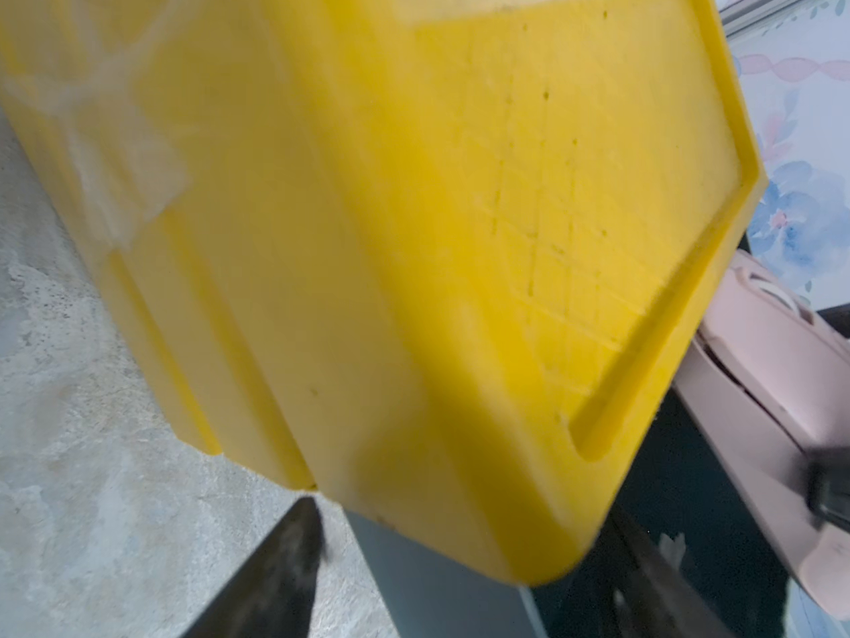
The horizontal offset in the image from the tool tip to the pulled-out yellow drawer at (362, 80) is 1.1 centimeters to the left.
